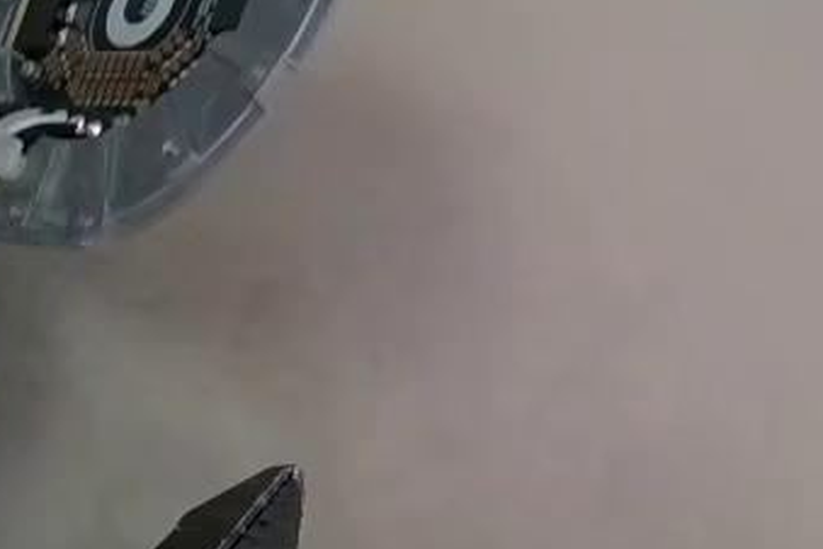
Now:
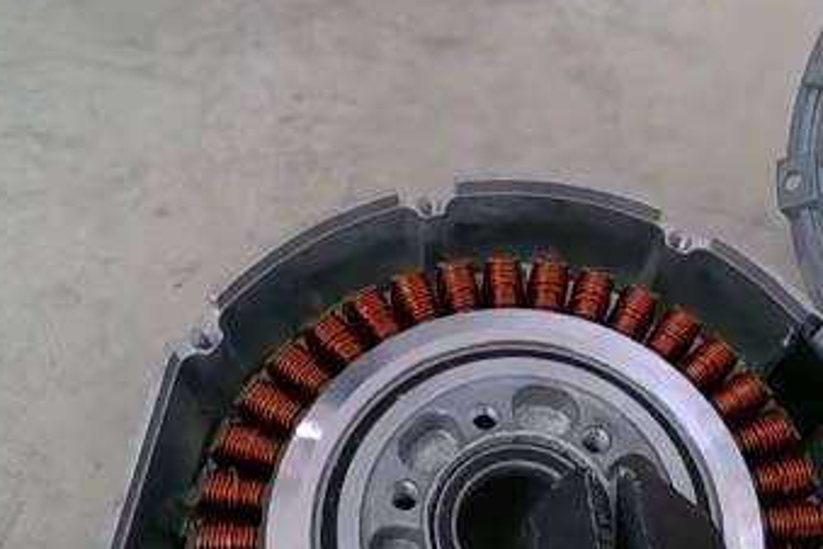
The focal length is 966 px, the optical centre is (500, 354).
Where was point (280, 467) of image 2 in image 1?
out of view
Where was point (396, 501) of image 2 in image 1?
out of view
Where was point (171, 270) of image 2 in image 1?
out of view
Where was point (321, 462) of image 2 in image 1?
out of view
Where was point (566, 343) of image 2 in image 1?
out of view
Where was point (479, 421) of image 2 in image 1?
out of view
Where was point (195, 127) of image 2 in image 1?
out of view
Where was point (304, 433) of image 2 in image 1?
out of view
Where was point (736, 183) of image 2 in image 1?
out of view
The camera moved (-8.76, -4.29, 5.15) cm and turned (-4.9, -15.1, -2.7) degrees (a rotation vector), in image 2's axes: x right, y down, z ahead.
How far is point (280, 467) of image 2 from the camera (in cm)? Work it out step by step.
Match in image 1: out of view, so can't triangulate
Depth by eye: about 11.0 cm
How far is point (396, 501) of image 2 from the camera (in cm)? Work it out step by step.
Match in image 1: out of view, so can't triangulate
Depth by eye: about 11.1 cm
